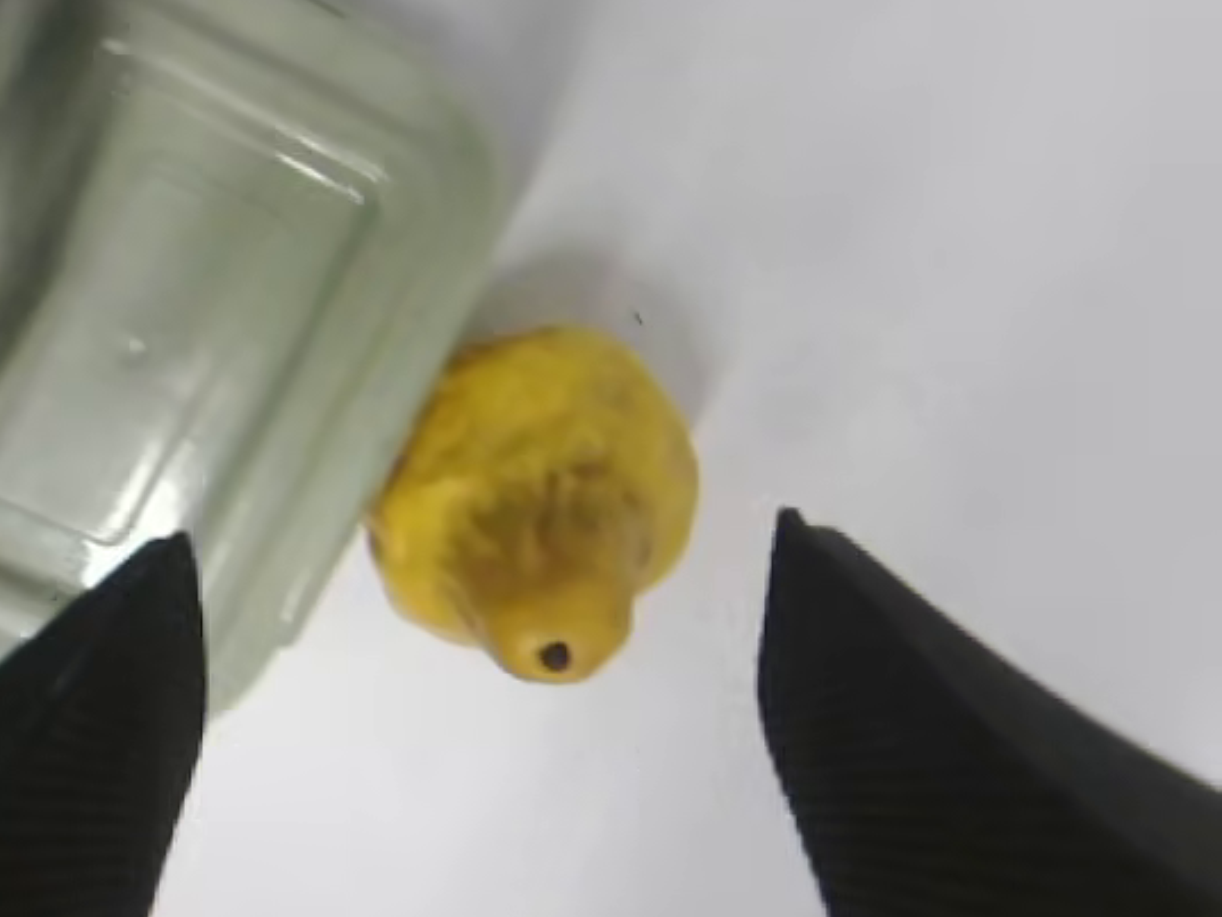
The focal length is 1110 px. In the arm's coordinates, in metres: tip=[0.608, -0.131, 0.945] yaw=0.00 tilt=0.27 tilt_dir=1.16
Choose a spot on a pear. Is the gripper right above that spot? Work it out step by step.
Pear: at (540, 494)
Where the gripper would land: (423, 420)
Offset right in the image ≈ 0.022 m
Offset up in the image ≈ -0.013 m
Image right, in the arm's axes = (cos(yaw), sin(yaw)) = (cos(0.00), sin(0.00)) = (1.000, 0.000)
Image up, in the arm's axes = (-sin(yaw), cos(yaw)) = (0.000, 1.000)
Move = offset right · image right + offset up · image up = 0.022 · (1.000, 0.000) + (-0.013) · (0.000, 1.000) = (0.022, -0.013) m
New position = tip + move = (0.608, -0.131) + (0.022, -0.013) = (0.630, -0.144) m
Distance to move = √(0.022² + (-0.013)²) = 0.026 m
Lined up (within 0.02 m)? 0.026 ≥ 0.02, so no
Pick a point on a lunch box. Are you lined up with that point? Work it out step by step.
Lunch box: at (176, 374)
Where the gripper would land: (423, 420)
Offset right in the image ≈ -0.045 m
Offset up in the image ≈ 0.010 m
Image right, in the arm's axes = (cos(yaw), sin(yaw)) = (cos(0.00), sin(0.00)) = (1.000, 0.000)
Image up, in the arm's axes = (-sin(yaw), cos(yaw)) = (0.000, 1.000)
Move = offset right · image right + offset up · image up = -0.045 · (1.000, 0.000) + 0.010 · (0.000, 1.000) = (-0.045, 0.010) m
New position = tip + move = (0.608, -0.131) + (-0.045, 0.010) = (0.563, -0.121) m
Distance to move = √((-0.045)² + 0.010²) = 0.046 m
Lined up (within 0.02 m)? 0.046 ≥ 0.02, so no
